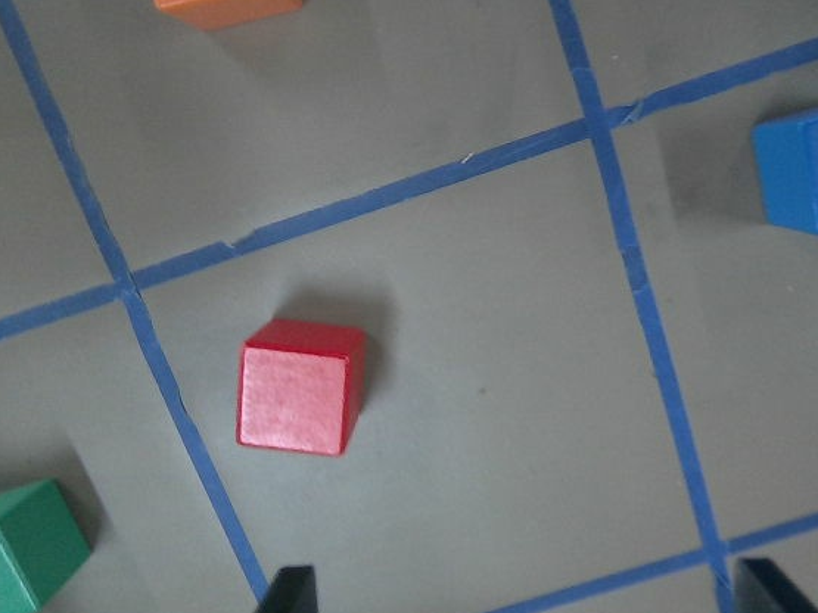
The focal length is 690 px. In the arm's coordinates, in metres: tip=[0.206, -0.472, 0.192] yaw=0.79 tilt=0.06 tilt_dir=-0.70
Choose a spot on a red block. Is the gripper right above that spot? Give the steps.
Red block: at (301, 366)
Spot straight below the gripper: (492, 375)
Offset right in the picture ≈ -0.085 m
Offset up in the picture ≈ 0.018 m
Picture right, in the arm's axes = (cos(yaw), sin(yaw)) = (cos(0.79), sin(0.79)) = (0.704, 0.710)
Picture up, in the arm's axes = (-sin(yaw), cos(yaw)) = (-0.710, 0.704)
Move = offset right * picture right + offset up * picture up = -0.085 * (0.704, 0.710) + 0.018 * (-0.710, 0.704) = (-0.073, -0.048) m
Goal = tip + move = (0.206, -0.472) + (-0.073, -0.048) = (0.133, -0.520) m
Length of the move = sqrt((-0.073)^2 + (-0.048)^2) = 0.087 m
Lined up (within 0.02 m)? 0.087 >= 0.02, so no
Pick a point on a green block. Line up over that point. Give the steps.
Green block: at (43, 548)
Spot straight below the gripper: (492, 375)
Offset right in the picture ≈ -0.227 m
Offset up in the picture ≈ -0.078 m
Picture right, in the arm's axes = (cos(yaw), sin(yaw)) = (cos(0.79), sin(0.79)) = (0.704, 0.710)
Picture up, in the arm's axes = (-sin(yaw), cos(yaw)) = (-0.710, 0.704)
Move = offset right * picture right + offset up * picture up = -0.227 * (0.704, 0.710) + (-0.078) * (-0.710, 0.704) = (-0.104, -0.216) m
Goal = tip + move = (0.206, -0.472) + (-0.104, -0.216) = (0.102, -0.688) m
Length of the move = sqrt((-0.104)^2 + (-0.216)^2) = 0.240 m
Lined up already (within 0.02 m)? 0.240 >= 0.02, so no
